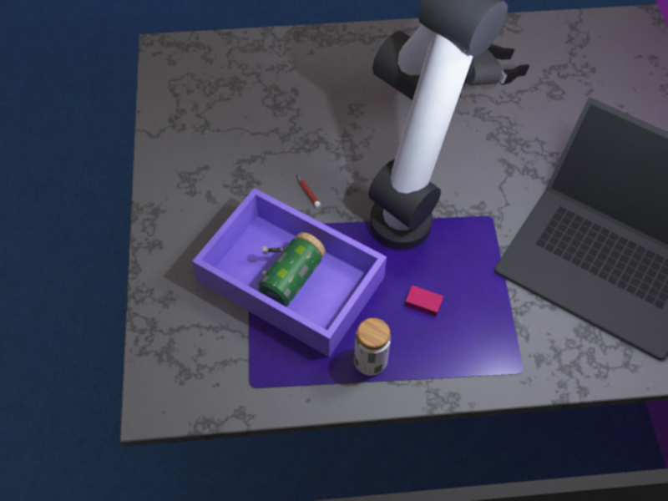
| the jar at (371,346) distance from lens (feet) | 4.6 |
| the marker at (309,192) z distance from camera (feet) | 5.6 |
| depth excess of the spot at pixel (494,449) over the block at (423,301) (feet) | 2.1 |
